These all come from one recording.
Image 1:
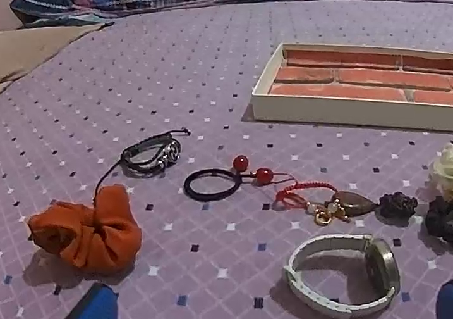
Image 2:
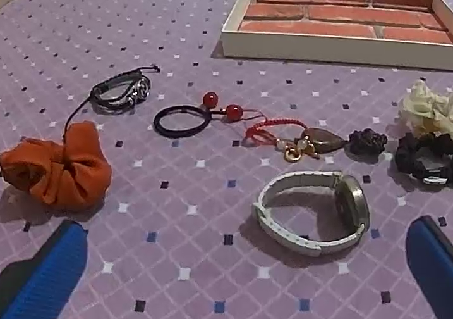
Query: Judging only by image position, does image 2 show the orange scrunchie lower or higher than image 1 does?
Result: higher
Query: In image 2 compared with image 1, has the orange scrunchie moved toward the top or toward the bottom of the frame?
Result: toward the top
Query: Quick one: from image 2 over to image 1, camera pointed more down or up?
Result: up
